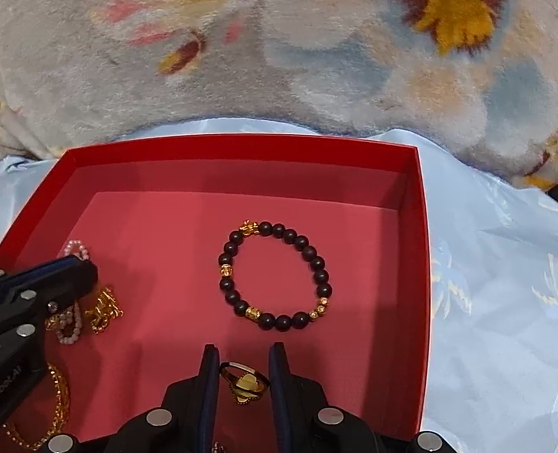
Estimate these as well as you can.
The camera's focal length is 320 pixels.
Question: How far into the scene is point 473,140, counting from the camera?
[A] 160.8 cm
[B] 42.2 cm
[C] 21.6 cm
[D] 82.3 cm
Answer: [C]

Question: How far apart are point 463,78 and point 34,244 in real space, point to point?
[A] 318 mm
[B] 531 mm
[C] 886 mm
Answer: [A]

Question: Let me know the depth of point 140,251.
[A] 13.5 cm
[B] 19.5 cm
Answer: [B]

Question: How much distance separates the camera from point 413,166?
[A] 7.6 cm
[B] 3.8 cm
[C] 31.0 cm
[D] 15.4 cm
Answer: [D]

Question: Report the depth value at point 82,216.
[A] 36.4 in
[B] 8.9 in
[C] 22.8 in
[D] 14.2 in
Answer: [B]

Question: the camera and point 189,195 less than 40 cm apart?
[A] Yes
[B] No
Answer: [A]

